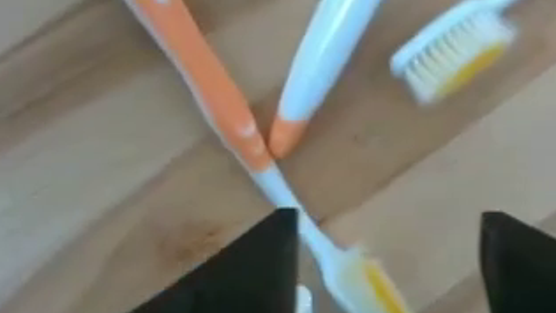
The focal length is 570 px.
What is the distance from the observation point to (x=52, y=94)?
14.3 centimetres

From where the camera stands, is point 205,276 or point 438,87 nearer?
point 205,276

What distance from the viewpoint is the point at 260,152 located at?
151mm

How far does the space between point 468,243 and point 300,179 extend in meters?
0.06

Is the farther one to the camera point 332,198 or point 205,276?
point 332,198

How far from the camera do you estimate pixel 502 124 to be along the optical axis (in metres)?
0.16

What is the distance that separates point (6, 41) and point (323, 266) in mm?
100

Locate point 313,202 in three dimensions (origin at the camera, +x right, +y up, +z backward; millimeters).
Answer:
(10, -13, -163)

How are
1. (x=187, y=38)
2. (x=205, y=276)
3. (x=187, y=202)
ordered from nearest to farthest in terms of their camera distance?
(x=205, y=276), (x=187, y=38), (x=187, y=202)

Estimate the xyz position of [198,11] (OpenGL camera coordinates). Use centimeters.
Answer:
(-1.9, 3.6, -14.2)

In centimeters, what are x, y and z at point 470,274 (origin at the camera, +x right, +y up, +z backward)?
(6.2, -3.8, -18.0)

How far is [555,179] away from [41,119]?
148 millimetres

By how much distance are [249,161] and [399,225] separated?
0.05m

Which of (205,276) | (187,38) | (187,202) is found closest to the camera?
(205,276)

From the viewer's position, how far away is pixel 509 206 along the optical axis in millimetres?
174

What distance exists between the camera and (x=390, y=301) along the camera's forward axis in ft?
0.53

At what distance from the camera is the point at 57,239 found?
0.509 ft

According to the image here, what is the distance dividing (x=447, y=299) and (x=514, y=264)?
100 millimetres

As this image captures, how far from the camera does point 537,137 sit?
0.17 meters

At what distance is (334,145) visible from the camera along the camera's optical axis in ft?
0.52

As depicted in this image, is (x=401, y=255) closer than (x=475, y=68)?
No

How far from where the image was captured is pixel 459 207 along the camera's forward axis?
0.17 meters

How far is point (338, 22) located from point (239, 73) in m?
0.03
